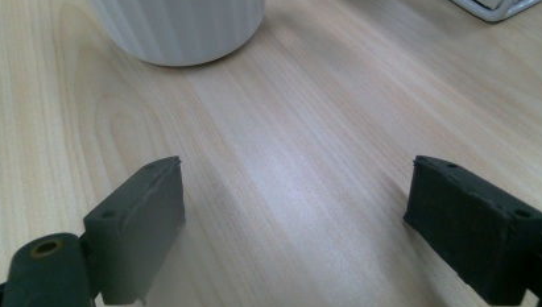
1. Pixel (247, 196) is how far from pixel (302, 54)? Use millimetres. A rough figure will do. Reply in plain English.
The Euclidean distance from pixel (302, 54) to pixel (247, 196) measures 77 mm.
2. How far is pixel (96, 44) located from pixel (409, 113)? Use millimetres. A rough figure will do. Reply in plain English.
As the crow flies, pixel (96, 44) to pixel (409, 113) is 155 mm.
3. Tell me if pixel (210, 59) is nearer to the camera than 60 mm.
no
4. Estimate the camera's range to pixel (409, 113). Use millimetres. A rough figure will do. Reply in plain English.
The camera sees pixel (409, 113) at a depth of 122 mm.
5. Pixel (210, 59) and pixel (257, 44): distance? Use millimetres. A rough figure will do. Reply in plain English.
The actual distance between pixel (210, 59) and pixel (257, 44) is close to 28 mm.
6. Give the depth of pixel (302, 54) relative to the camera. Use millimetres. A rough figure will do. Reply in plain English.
The z-distance from the camera to pixel (302, 54) is 140 mm.
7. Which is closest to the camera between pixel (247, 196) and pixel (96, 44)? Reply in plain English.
Between pixel (247, 196) and pixel (96, 44), the one closer to the camera is pixel (247, 196).
